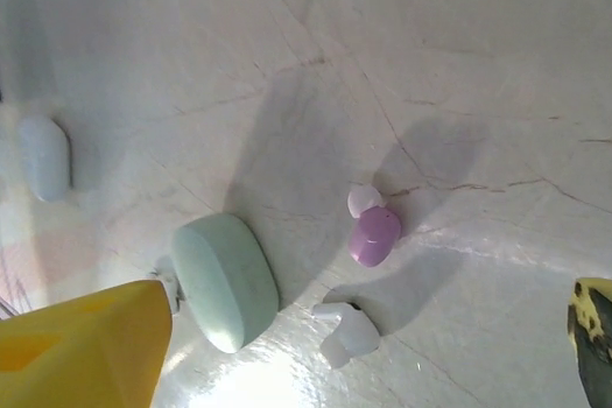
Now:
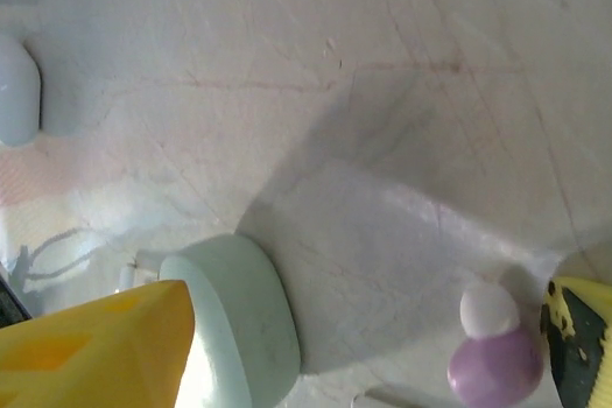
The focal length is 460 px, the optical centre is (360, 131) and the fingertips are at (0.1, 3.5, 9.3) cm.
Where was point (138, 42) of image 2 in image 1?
[139, 95]
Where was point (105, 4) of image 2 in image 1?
[113, 73]
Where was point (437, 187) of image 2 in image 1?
[328, 136]
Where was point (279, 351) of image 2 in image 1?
[258, 284]
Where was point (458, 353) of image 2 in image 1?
[353, 234]
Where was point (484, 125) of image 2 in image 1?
[342, 90]
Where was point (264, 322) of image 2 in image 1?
[244, 264]
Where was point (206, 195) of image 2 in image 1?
[199, 193]
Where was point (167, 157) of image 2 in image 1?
[169, 174]
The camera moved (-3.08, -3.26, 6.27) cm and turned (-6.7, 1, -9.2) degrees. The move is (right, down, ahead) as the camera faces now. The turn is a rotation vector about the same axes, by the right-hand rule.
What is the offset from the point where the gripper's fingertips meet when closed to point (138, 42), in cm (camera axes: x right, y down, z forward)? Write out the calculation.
Match in image 1: (139, 95)
Lens distortion: small
Without the rotation = (139, 95) rotated by (6.7, -1, 9.2) degrees = (138, 3)
Disparity in y = 3 − 42 = -39 px
Pixels from centre = 3 − 131 = -128 px
Depth = (focal length × move down − pixels from centre × move ahead) / disparity = (460 × (-3.26) − (-128) × 6.27) / (-39) = (-1499.6 − (-802.56)) / (-39) = -697.04 / (-39) = 17.9 cm
Right of the camera = (x − centre x) × depth / focal length = (138 − 360) × 17.9 / 460 = -8.6 cm
Down from the camera = (y − centre y) × depth / focal length = (42 − 131) × 17.9 / 460 = -3.5 cm
From the fingertips = (right, down, depth) − fingertips = (-8.6, -3.5, 17.9) − (0.1, 3.5, 9.3) = (-8.7, -7.0, 8.6) cm
Between the fingers? no
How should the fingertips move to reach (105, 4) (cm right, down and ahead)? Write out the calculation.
Match in image 1: (113, 73)
Lens distortion: small
Without the rotation = (113, 73) rotated by (6.7, -1, 9.2) degrees = (113, -25)
Disparity in y = -25 − 4 = -29 px
Pixels from centre = -25 − 131 = -156 px
Depth = (focal length × move down − pixels from centre × move ahead) / disparity = (460 × (-3.26) − (-156) × 6.27) / (-29) = (-1499.6 − (-978.12)) / (-29) = -521.48 / (-29) = 18.0 cm
Right of the camera = (x − centre x) × depth / focal length = (105 − 360) × 18.0 / 460 = -10.0 cm
Down from the camera = (y − centre y) × depth / focal length = (4 − 131) × 18.0 / 460 = -5.0 cm
From the fingertips = (right, down, depth) − fingertips = (-10.0, -5.0, 18.0) − (0.1, 3.5, 9.3) = (-10.1, -8.5, 8.7) cm
Between the fingers? no
